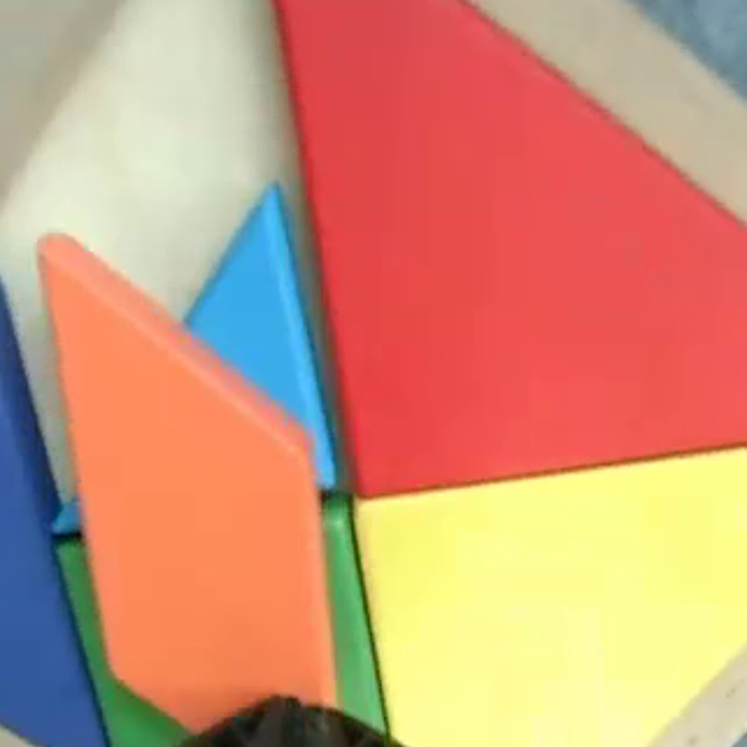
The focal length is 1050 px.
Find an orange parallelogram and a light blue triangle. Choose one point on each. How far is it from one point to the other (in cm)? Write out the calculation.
Orange parallelogram: pixel (194, 508), depth ≈ 11.8 cm
Light blue triangle: pixel (271, 299), depth ≈ 11.4 cm
Gap across the image ≈ 2.4 cm
Depth gap = 11.8 - 11.4 = 0.4 cm
Total distance = √(gap across the image² + depth gap²) = √(2.4² + 0.4²) = 2.4 cm
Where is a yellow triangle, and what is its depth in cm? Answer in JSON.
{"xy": [601, 603], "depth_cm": 12.6}
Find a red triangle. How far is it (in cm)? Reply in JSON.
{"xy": [531, 252], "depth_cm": 11.2}
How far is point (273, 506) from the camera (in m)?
0.118
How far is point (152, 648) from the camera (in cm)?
12.6
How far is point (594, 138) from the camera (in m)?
0.109
